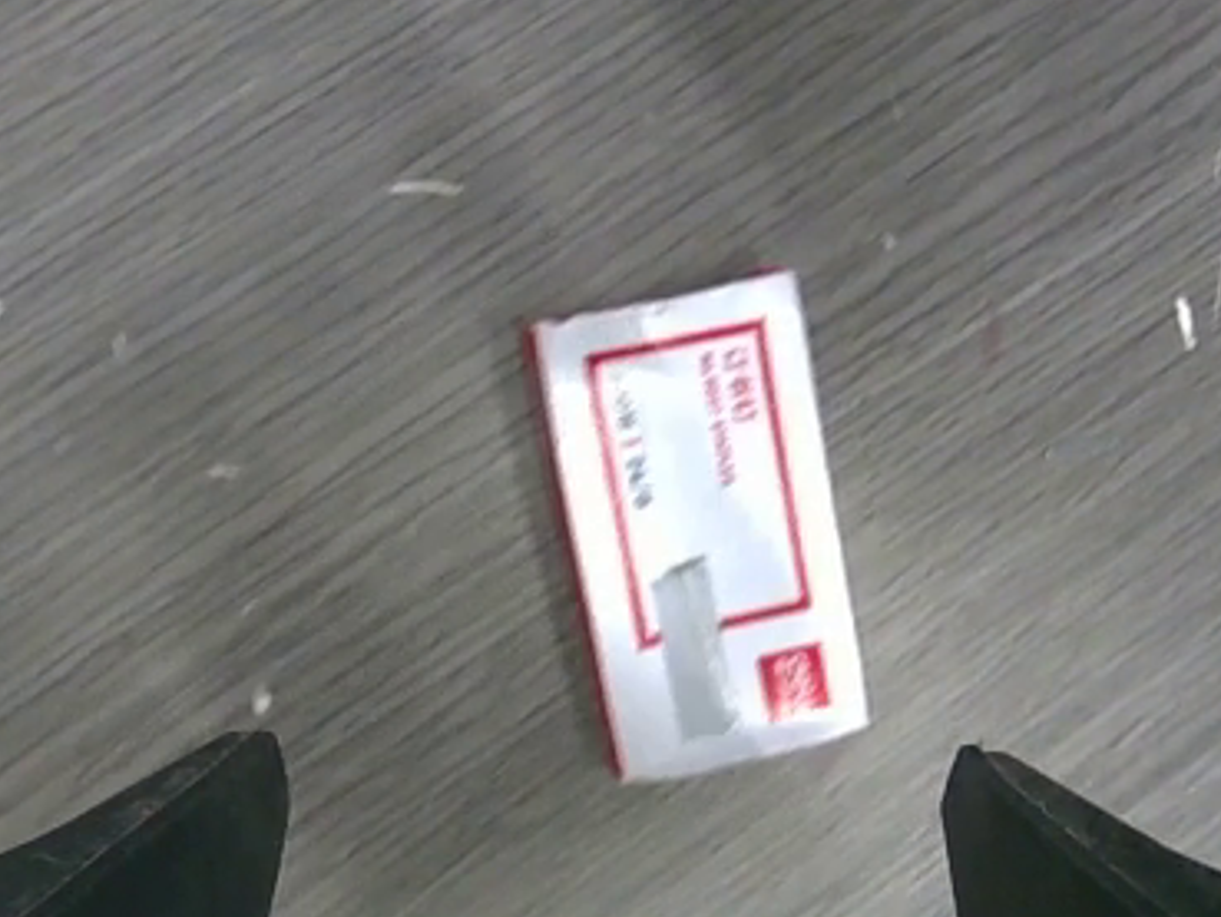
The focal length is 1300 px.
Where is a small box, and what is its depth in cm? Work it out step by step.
Pixel: (683, 415)
Endpoints: (661, 303), (752, 761)
Size in the image = sqrt((752 - 661)^2 + (761 - 303)^2) = 467 px
Actual size: about 6.7 cm
Depth = focal length * actual size / size in the image = 1300 * 6.7 / 467 = 18.7 cm
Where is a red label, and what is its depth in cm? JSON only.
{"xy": [795, 673], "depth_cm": 19.2}
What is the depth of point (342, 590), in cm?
18.8
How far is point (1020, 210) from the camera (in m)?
0.203
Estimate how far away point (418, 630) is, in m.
0.191
